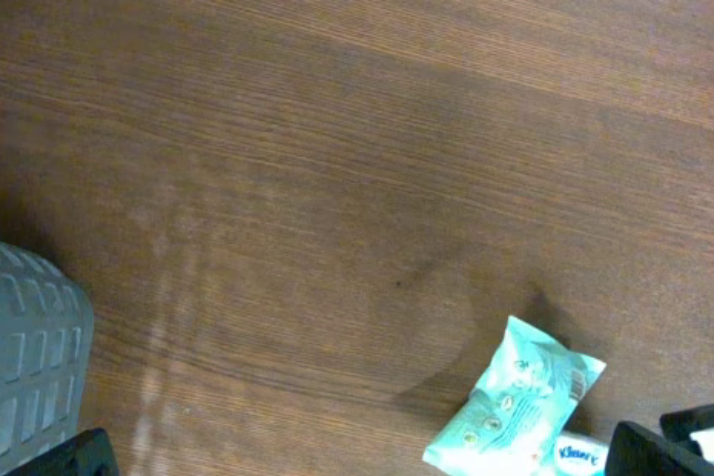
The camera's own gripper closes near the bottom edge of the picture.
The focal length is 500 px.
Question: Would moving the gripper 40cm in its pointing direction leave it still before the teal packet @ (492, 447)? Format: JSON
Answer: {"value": false}

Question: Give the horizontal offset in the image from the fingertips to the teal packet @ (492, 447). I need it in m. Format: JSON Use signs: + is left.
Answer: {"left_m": -0.086}

